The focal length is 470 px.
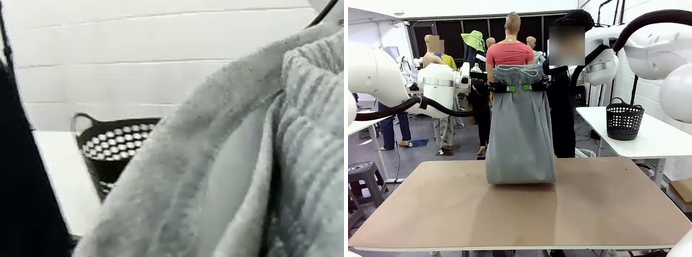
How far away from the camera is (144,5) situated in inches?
73.23

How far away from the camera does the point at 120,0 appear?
1893 mm

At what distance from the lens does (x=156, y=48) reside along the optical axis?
189.9 cm

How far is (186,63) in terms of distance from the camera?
186.3 centimetres

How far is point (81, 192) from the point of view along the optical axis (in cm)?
124.5

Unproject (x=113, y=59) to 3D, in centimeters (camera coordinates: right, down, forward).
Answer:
(-25.3, -29.6, 200.1)

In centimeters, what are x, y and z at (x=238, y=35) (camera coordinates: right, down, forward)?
(24.4, -35.0, 173.8)

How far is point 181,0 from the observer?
70.41 inches

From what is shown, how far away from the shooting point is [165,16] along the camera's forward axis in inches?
72.36

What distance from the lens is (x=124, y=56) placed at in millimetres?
1973

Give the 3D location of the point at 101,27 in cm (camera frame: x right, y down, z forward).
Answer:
(-30.3, -42.9, 197.6)

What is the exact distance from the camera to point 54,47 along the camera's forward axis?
211.0 cm
